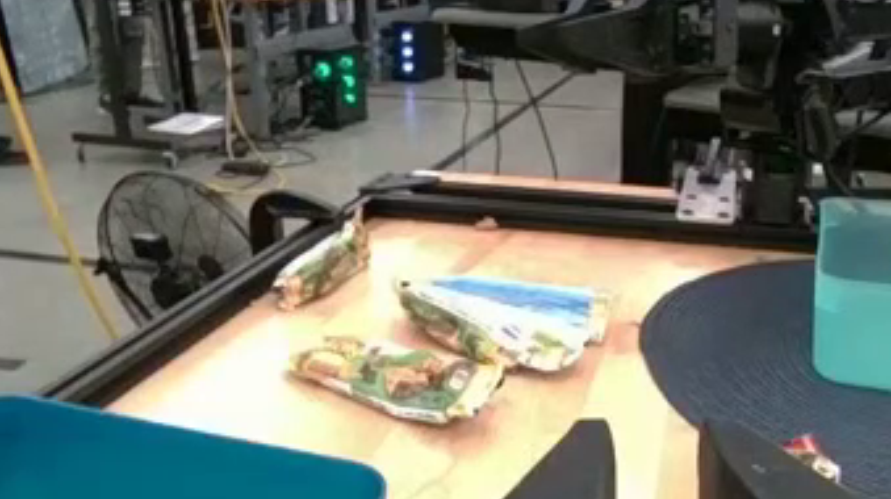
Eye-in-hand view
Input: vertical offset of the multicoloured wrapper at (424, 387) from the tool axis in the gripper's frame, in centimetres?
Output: down: 15.1
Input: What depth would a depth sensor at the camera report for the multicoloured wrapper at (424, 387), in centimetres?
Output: 46.5
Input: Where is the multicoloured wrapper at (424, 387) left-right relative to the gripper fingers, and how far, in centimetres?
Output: left: 9.1
